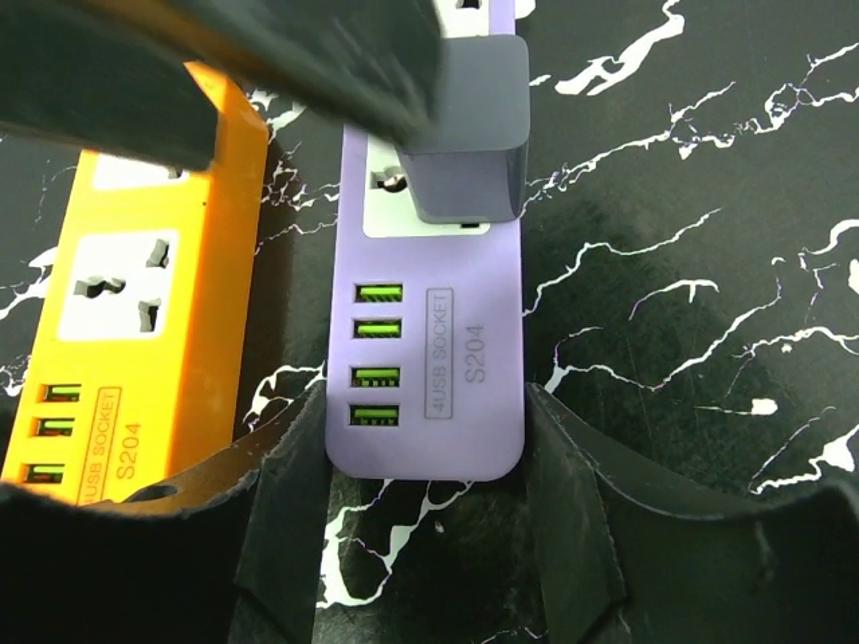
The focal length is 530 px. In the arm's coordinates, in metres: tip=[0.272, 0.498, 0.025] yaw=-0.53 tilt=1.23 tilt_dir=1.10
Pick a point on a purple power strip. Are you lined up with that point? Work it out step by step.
Purple power strip: pixel (458, 401)
Where the gripper would land, going straight down: (428, 396)
Offset right in the picture ~ 0.011 m
Offset up in the picture ~ -0.007 m
Picture right, in the arm's axes = (cos(yaw), sin(yaw)) = (cos(-0.53), sin(-0.53)) = (0.863, -0.506)
Picture up, in the arm's axes = (-sin(yaw), cos(yaw)) = (0.506, 0.863)
Move = offset right * picture right + offset up * picture up = 0.011 * (0.863, -0.506) + (-0.007) * (0.506, 0.863) = (0.006, -0.012) m
New position = tip + move = (0.272, 0.498) + (0.006, -0.012) = (0.278, 0.486) m
Distance to move = sqrt(0.006**2 + (-0.012)**2) = 0.013 m
Lined up (within 0.02 m)? 0.013 < 0.02, so yes
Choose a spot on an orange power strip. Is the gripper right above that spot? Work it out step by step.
Orange power strip: pixel (129, 392)
Where the gripper would land, going straight down: (428, 396)
Offset right in the picture ~ -0.079 m
Offset up in the picture ~ 0.000 m
Picture right, in the arm's axes = (cos(yaw), sin(yaw)) = (cos(-0.53), sin(-0.53)) = (0.863, -0.506)
Picture up, in the arm's axes = (-sin(yaw), cos(yaw)) = (0.506, 0.863)
Move = offset right * picture right + offset up * picture up = -0.079 * (0.863, -0.506) + 0.000 * (0.506, 0.863) = (-0.068, 0.040) m
New position = tip + move = (0.272, 0.498) + (-0.068, 0.040) = (0.204, 0.538) m
Distance to move = sqrt((-0.068)**2 + 0.040**2) = 0.079 m
Lined up (within 0.02 m)? 0.079 >= 0.02, so no
